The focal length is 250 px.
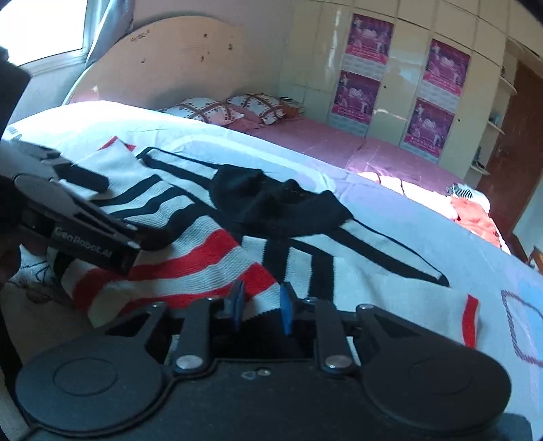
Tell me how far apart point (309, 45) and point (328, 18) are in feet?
1.163

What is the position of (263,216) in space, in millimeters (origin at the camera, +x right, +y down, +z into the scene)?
(-3, -14, 228)

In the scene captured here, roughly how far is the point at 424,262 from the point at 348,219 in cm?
8.9

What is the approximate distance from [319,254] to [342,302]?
0.164 ft

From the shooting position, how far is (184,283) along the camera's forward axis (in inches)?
6.03

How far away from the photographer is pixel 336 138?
5.163 ft

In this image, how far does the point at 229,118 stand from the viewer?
1.214 m

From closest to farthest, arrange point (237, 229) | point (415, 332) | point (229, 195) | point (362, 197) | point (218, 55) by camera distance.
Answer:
point (415, 332) → point (237, 229) → point (229, 195) → point (362, 197) → point (218, 55)

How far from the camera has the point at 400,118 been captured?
1.927 meters

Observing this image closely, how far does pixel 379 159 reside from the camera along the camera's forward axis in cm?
121.5

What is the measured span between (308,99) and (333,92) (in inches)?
10.60

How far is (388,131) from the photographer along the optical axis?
2.053 meters

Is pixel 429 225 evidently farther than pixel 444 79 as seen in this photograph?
No

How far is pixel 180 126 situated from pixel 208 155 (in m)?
0.155

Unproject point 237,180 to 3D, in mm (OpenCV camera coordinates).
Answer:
(-32, -56, 272)

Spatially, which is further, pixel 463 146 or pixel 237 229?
pixel 463 146

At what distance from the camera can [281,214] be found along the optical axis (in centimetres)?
23.6

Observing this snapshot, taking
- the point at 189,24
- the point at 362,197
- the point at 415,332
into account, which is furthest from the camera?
the point at 189,24

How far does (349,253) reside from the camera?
0.211m

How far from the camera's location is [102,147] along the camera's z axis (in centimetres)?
28.2

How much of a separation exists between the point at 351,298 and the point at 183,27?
1536mm

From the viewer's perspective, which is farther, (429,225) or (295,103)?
(295,103)

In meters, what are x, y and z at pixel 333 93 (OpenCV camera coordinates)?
(0.639, -1.320, 2.108)
